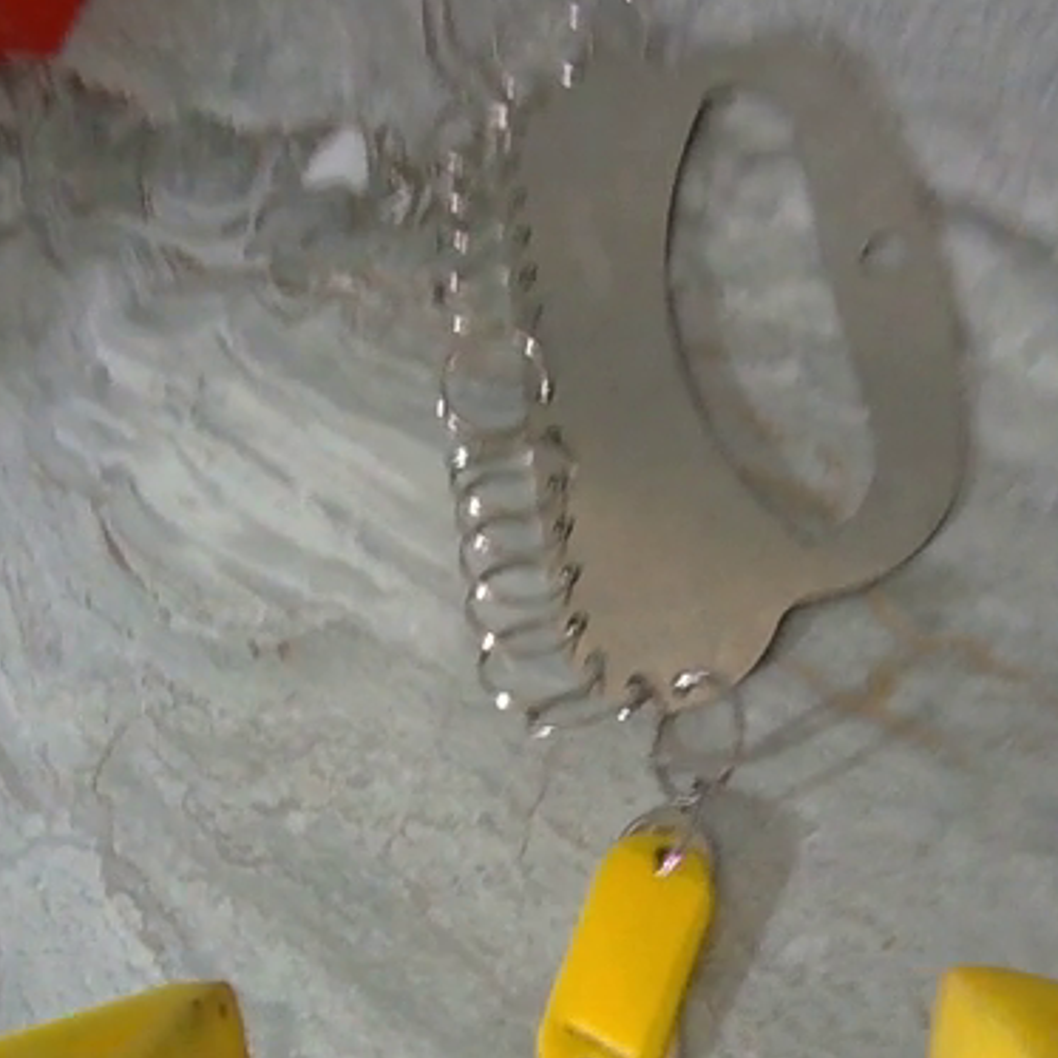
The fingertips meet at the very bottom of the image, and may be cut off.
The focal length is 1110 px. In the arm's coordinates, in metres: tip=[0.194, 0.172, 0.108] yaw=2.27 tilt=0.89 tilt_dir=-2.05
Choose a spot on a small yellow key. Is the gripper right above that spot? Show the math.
Small yellow key: pixel (625, 971)
Going straight down, the gripper lands at: (845, 1027)
Error right in the picture ≈ -0.034 m
Error up in the picture ≈ 0.009 m
Picture right, in the arm's axes = (cos(yaw), sin(yaw)) = (cos(2.27), sin(2.27)) = (-0.644, 0.765)
Picture up, in the arm's axes = (-sin(yaw), cos(yaw)) = (-0.765, -0.644)
Move = error right × picture right + error up × picture up = -0.034 × (-0.644, 0.765) + 0.009 × (-0.765, -0.644) = (0.015, -0.032) m
Target = tip + move = (0.194, 0.172) + (0.015, -0.032) = (0.209, 0.140) m
Length of the move = √(0.015² + (-0.032)²) = 0.035 m
Lined up (within 0.02 m)? 0.035 ≥ 0.02, so no
